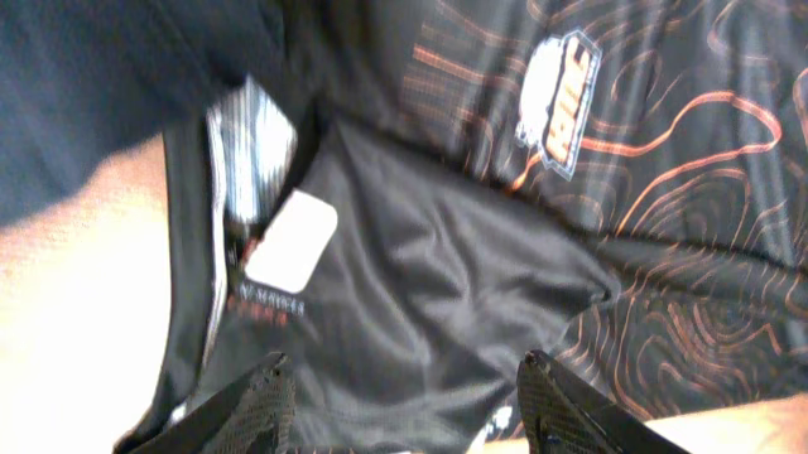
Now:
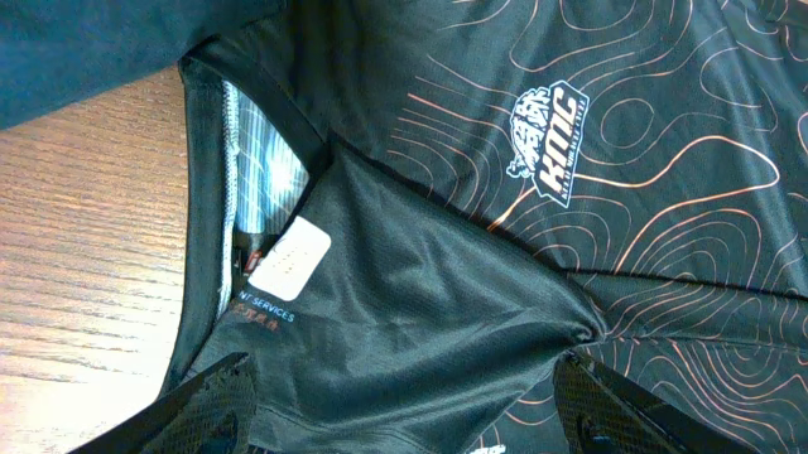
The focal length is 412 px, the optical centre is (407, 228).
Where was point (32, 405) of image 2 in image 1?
out of view
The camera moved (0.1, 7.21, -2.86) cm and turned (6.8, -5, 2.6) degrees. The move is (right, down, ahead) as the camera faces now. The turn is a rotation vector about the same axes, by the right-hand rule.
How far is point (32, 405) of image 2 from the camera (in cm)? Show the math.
In image 1: out of view, so can't triangulate
Estimated depth ≈ 17.5 cm
